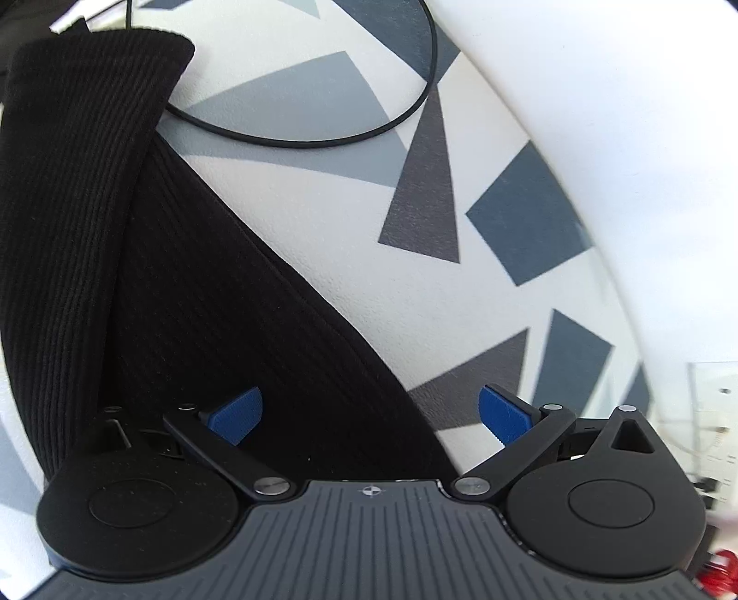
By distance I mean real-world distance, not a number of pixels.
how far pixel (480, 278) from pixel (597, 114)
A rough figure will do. about 163 mm
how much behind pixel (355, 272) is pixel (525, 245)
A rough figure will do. about 47 mm
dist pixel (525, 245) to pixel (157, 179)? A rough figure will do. about 219 mm
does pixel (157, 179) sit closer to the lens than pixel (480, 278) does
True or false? true
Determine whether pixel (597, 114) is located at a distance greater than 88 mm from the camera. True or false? true
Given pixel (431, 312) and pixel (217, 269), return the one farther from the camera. pixel (431, 312)
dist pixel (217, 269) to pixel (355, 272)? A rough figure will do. about 68 mm
